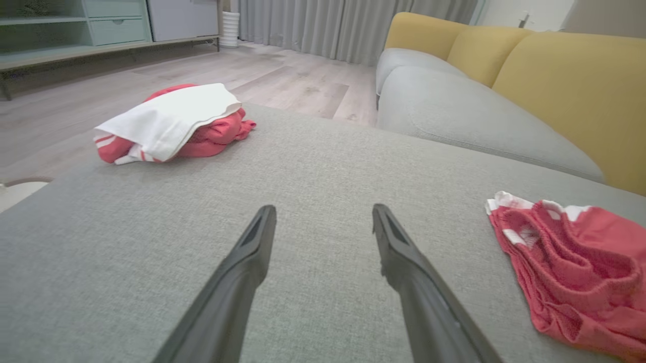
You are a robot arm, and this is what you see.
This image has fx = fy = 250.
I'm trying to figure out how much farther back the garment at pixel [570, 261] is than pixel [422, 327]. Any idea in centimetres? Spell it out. twelve centimetres
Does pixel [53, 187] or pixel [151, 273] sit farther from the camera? pixel [53, 187]
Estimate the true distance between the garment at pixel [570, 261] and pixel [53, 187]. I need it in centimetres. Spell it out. forty-seven centimetres
